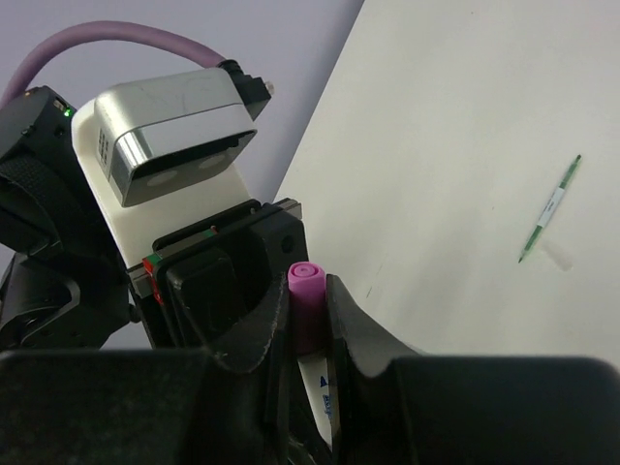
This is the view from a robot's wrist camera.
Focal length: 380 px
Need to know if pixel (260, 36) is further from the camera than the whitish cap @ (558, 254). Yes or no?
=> yes
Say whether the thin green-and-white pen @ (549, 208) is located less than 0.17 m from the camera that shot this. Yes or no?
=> no
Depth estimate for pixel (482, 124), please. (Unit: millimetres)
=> around 500 mm
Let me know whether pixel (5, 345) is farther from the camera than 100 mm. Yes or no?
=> yes
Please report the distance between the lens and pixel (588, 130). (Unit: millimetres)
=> around 418 mm
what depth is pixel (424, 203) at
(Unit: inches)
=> around 20.2 in
